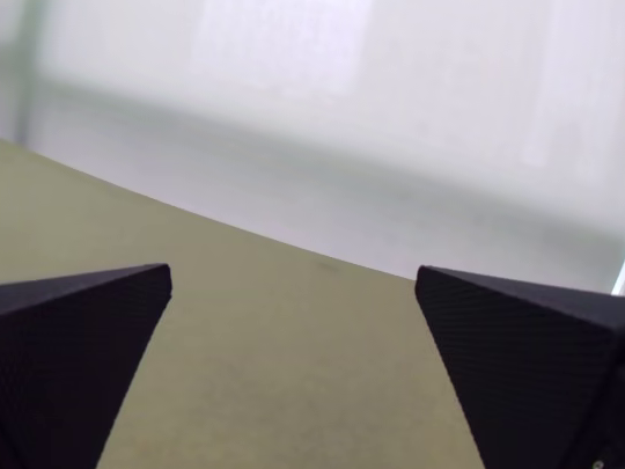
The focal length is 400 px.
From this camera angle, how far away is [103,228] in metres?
0.453

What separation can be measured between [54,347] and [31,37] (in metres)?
0.945

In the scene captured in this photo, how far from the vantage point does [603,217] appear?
587 mm

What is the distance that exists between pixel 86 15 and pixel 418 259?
2.618 ft

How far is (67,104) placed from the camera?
0.683 metres

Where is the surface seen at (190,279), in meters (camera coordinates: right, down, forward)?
(-0.129, 0.050, 0.410)

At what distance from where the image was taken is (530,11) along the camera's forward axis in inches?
19.80

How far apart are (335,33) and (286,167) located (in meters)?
0.234

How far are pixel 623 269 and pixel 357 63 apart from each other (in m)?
0.645

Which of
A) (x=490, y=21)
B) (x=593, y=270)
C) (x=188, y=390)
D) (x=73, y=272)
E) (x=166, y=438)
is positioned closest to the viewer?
(x=166, y=438)

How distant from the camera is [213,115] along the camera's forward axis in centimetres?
64.2

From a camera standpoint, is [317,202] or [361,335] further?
[317,202]

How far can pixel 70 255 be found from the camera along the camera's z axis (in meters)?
0.367

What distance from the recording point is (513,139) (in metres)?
0.577

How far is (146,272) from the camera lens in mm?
90

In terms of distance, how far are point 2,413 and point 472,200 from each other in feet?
2.160

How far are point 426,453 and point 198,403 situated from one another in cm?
16.5

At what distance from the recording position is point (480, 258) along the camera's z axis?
0.644 meters

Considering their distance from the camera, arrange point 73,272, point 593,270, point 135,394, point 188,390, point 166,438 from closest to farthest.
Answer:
1. point 166,438
2. point 135,394
3. point 188,390
4. point 73,272
5. point 593,270

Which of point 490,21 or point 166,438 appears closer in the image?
point 166,438

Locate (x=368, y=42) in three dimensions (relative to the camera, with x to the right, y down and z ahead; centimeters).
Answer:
(9.1, -29.8, 56.7)

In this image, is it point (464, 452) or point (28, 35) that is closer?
point (464, 452)

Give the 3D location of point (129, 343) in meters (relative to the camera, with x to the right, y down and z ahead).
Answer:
(-0.042, 0.027, 0.084)
